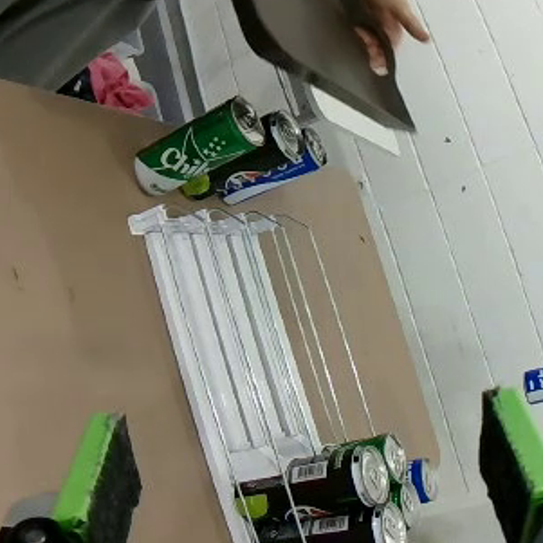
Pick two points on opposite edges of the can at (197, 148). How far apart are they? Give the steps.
Actual size ~ 4.9 cm
Endpoints: (184, 124), (209, 170)
Size in pixels = sqrt((209 - 184)**2 + (170 - 124)**2) = 52 px
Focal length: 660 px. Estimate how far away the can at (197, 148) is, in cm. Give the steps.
Depth = focal length * actual size / size in pixels = 660 * 4.9 / 52 = 62.2 cm
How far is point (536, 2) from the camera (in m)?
2.08
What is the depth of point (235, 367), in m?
0.66
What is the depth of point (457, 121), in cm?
214.9
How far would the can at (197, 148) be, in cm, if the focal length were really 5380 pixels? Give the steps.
Depth = focal length * actual size / size in pixels = 5380 * 4.9 / 52 = 507.0 cm
